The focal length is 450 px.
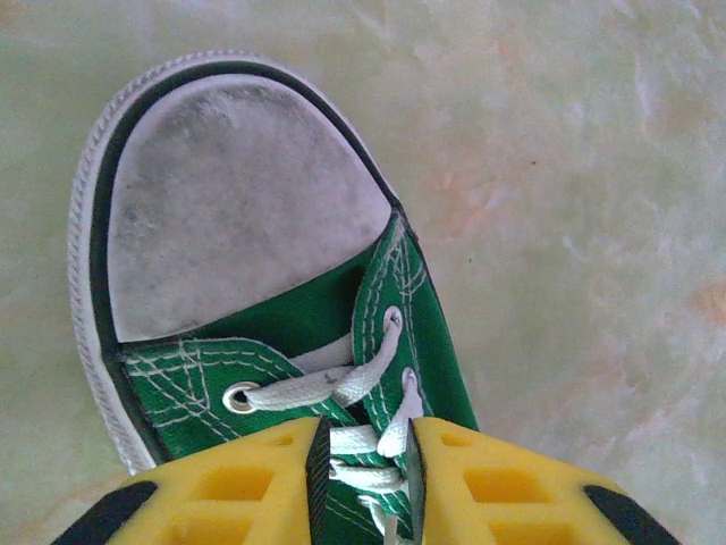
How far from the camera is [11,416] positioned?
0.350 feet

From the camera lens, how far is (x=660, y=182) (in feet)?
0.790

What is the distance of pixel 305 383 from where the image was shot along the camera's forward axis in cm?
10.0

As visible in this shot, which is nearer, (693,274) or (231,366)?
(231,366)

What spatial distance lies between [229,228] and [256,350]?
2.7 centimetres

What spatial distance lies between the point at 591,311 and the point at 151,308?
195 millimetres

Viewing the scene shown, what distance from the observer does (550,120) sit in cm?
19.9

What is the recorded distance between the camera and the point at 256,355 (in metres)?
0.097

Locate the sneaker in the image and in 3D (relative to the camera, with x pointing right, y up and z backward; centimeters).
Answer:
(285, 329), at (-1.7, -1.3, -10.0)

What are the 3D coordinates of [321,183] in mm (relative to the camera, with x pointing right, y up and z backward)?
(-10, 20, -102)

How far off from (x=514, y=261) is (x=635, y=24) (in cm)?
15.3

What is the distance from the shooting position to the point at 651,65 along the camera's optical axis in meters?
0.237

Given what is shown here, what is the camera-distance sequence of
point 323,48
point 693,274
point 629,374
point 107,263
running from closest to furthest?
point 107,263 < point 323,48 < point 629,374 < point 693,274

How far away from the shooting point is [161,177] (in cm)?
8.9

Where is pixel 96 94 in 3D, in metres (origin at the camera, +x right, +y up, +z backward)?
(-0.070, 0.046, -0.115)

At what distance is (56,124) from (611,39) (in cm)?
24.3

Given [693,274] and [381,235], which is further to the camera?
[693,274]

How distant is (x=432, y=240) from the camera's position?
167 mm
